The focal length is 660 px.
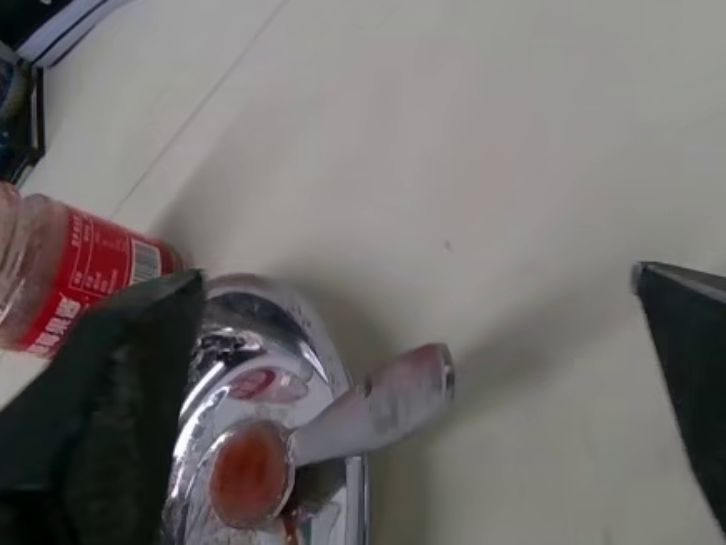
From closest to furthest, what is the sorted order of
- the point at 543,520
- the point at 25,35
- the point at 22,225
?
the point at 543,520 → the point at 22,225 → the point at 25,35

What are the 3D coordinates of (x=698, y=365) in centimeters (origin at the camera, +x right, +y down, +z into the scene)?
(4.3, 1.2, 8.4)

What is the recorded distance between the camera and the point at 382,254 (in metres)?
0.193

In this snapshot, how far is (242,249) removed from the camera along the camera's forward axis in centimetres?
24.7

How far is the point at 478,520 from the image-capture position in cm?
14.4

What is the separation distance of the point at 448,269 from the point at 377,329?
28 mm

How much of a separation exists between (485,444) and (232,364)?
0.086 meters

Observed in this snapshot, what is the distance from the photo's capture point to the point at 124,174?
354mm

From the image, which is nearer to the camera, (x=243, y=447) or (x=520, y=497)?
(x=520, y=497)

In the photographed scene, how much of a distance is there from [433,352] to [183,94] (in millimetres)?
263

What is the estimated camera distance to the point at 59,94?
49.2cm

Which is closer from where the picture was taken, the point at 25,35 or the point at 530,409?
the point at 530,409

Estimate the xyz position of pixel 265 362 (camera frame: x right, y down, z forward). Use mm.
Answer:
(-28, 26, 191)

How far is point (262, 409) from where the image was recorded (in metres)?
0.192

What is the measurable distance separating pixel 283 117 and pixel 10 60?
16.11 inches

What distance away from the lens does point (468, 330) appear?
16.2 cm

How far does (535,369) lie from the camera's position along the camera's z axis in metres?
0.146

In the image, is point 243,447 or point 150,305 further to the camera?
point 243,447

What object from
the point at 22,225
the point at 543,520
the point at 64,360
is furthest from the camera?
the point at 22,225

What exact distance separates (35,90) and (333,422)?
1.645 ft

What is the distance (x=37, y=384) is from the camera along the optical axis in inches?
2.63

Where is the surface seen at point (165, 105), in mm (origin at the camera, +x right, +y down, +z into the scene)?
(-106, -90, 345)

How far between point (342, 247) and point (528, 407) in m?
0.084
